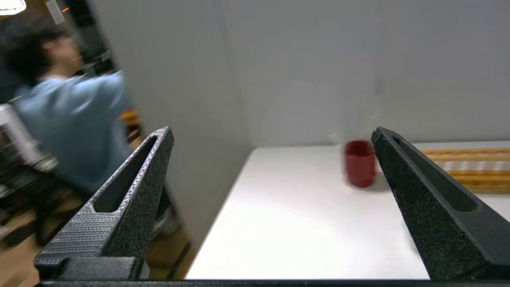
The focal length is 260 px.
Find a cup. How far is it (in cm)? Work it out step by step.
Pixel: (359, 162)
Opposite edges: (359, 140), (361, 188)
Size in the image = sqrt((361 - 359)**2 + (188 - 140)**2) = 48 px
Physical size ~ 11.2 cm
Distance from the camera = focal length * physical size / size in the image = 260 * 11.2 / 48 = 60.7 cm
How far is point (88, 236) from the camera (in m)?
0.068
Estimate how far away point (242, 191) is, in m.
0.680
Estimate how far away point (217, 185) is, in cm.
104.2
